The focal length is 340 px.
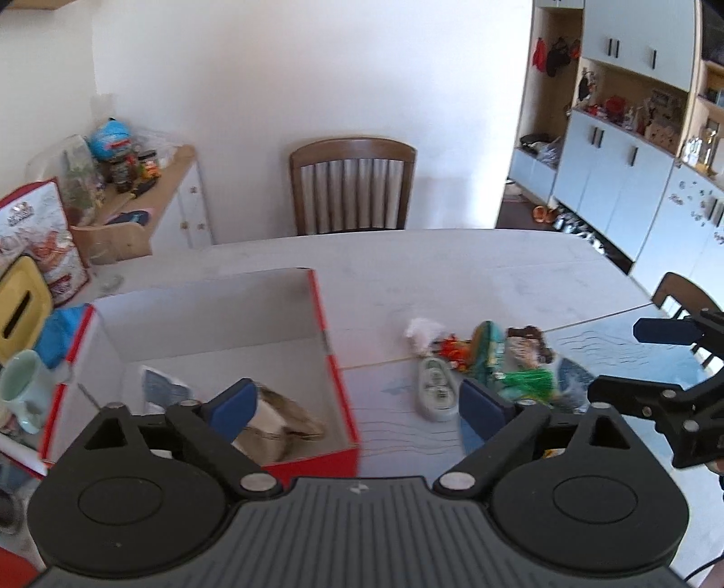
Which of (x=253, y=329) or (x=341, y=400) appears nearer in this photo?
(x=341, y=400)

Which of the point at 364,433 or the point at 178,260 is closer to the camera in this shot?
the point at 364,433

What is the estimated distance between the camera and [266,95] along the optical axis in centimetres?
94.4

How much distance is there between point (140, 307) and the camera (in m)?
0.336

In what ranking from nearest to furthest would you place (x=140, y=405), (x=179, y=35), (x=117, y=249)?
(x=140, y=405)
(x=117, y=249)
(x=179, y=35)

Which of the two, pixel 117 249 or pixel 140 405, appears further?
pixel 117 249

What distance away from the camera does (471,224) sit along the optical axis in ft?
4.935

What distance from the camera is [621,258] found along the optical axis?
6.097 ft

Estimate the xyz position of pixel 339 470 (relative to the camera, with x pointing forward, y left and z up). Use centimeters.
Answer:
(23.2, 1.5, -12.7)

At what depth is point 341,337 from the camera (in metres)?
0.436

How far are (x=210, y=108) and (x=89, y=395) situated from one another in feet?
3.300

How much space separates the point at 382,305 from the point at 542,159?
108.72 inches

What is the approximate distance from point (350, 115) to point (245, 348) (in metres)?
0.971

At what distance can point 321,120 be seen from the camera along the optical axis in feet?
3.451

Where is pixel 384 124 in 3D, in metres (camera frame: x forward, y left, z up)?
(1.109, -0.092, 0.643)

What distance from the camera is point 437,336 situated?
16.38 inches

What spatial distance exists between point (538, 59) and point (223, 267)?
3187 mm

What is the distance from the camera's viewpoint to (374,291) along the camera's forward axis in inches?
20.00

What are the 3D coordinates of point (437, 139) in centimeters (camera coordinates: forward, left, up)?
(119.3, -30.5, 63.2)

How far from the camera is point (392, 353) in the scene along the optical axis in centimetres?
42.0

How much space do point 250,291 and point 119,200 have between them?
2.237 ft

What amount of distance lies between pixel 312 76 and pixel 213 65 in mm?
334

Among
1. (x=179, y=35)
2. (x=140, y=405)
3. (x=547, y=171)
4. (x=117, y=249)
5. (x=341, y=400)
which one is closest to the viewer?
(x=341, y=400)
